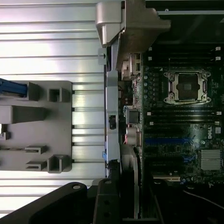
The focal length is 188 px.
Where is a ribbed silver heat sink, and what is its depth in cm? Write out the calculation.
Position in the image: (211, 160)
Edge pixels: (200, 160), (221, 160)
Size in pixels = 221 − 200 = 21 px
Actual size ≈ 4.5 cm
Distance from the camera = focal length × actual size ÷ size in pixels = 188 × 4.5 ÷ 21 = 40.3 cm
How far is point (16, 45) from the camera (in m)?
0.430
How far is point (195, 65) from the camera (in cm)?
40.2
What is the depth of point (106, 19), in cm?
25.9
